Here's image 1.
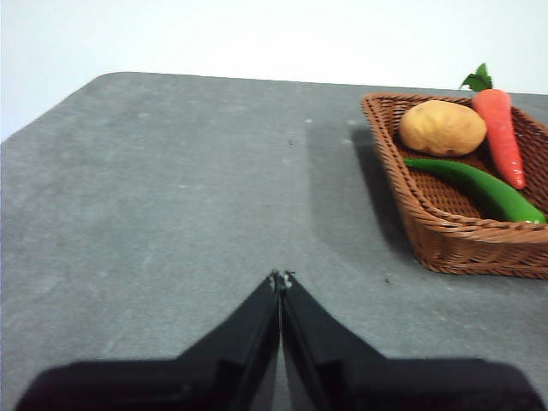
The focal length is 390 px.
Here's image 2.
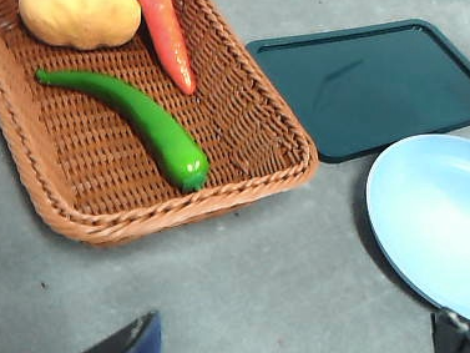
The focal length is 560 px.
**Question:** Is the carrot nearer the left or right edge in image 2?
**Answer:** Left.

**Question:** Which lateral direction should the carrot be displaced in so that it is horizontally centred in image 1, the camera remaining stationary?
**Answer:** Left.

